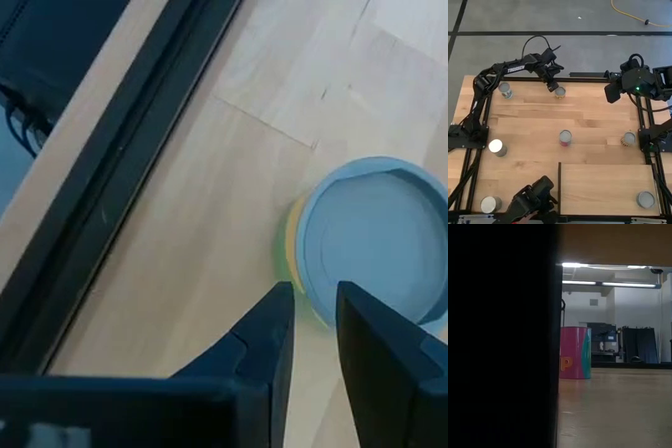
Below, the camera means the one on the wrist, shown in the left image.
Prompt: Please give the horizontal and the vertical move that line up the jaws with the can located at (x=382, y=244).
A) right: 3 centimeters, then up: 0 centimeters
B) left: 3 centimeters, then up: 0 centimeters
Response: A)

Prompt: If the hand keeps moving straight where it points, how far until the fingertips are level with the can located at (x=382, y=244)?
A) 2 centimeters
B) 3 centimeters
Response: B)

